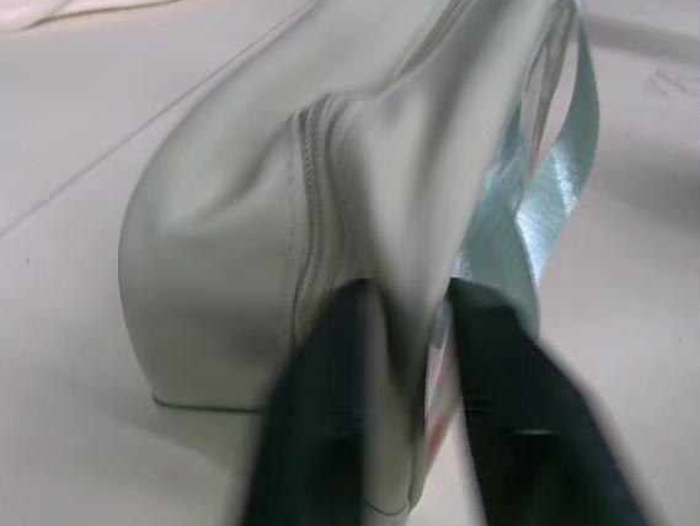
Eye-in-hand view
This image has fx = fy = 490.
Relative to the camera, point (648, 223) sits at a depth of 30.3 cm.
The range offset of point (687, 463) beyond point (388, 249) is 11.4 cm.
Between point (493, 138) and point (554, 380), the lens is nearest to point (554, 380).
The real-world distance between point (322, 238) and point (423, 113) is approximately 3.3 cm.
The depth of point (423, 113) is 10.1 cm.
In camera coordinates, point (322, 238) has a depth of 10.1 cm.
